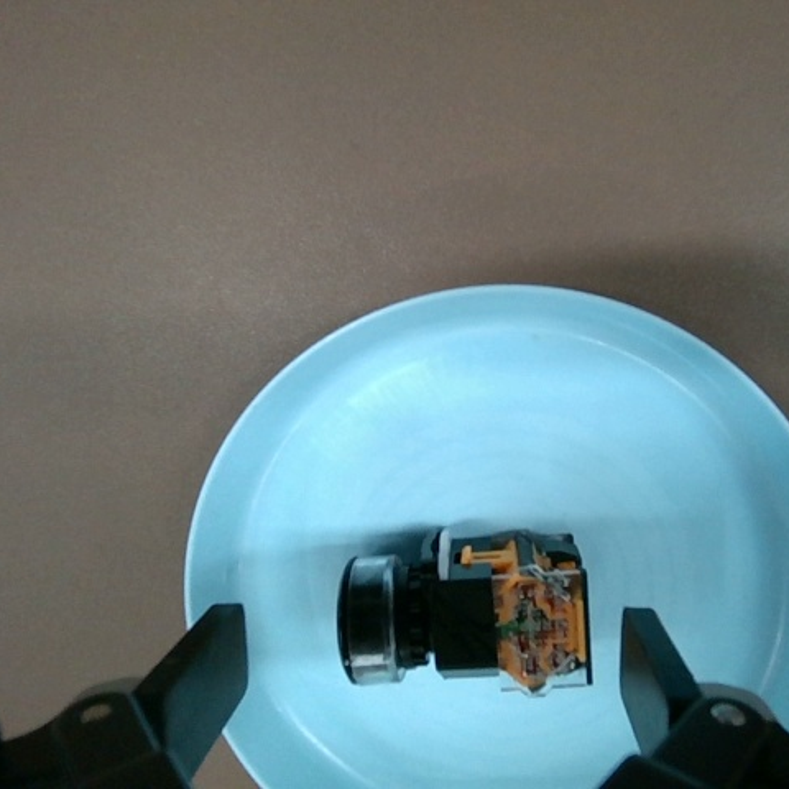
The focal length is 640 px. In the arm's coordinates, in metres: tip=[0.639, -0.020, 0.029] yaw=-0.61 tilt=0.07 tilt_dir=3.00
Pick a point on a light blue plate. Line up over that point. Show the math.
Light blue plate: at (474, 410)
Spot straight below the gripper: (435, 636)
Offset right in the picture ≈ 0.009 m
Offset up in the picture ≈ 0.057 m
Picture right, in the arm's axes = (cos(yaw), sin(yaw)) = (cos(-0.61), sin(-0.61)) = (0.820, -0.573)
Picture up, in the arm's axes = (-sin(yaw), cos(yaw)) = (0.573, 0.820)
Move = offset right × picture right + offset up × picture up = 0.009 × (0.820, -0.573) + 0.057 × (0.573, 0.820) = (0.040, 0.042) m
New position = tip + move = (0.639, -0.020) + (0.040, 0.042) = (0.679, 0.022) m
Length of the move = √(0.040² + 0.042²) = 0.058 m
Lined up before moving (within 0.02 m)? 0.058 ≥ 0.02, so no
